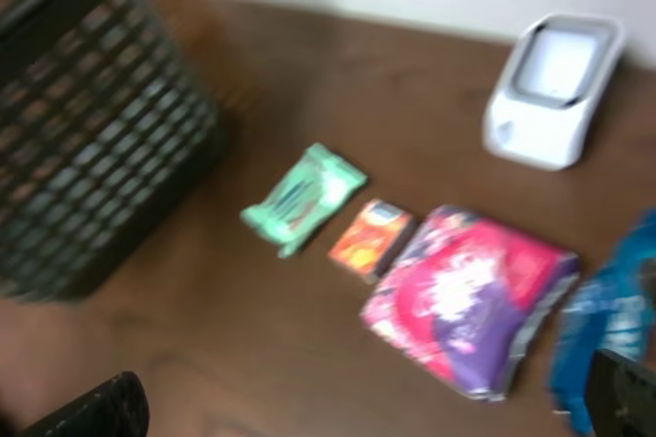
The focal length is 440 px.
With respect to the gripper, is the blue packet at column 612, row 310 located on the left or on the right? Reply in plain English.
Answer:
Right for the blue packet at column 612, row 310.
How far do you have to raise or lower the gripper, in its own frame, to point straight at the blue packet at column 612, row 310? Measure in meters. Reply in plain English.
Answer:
Move 0.115 m down.
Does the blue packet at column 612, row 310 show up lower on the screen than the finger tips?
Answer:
No.
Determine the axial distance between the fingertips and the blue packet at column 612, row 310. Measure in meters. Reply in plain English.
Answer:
Still 0.207 m.
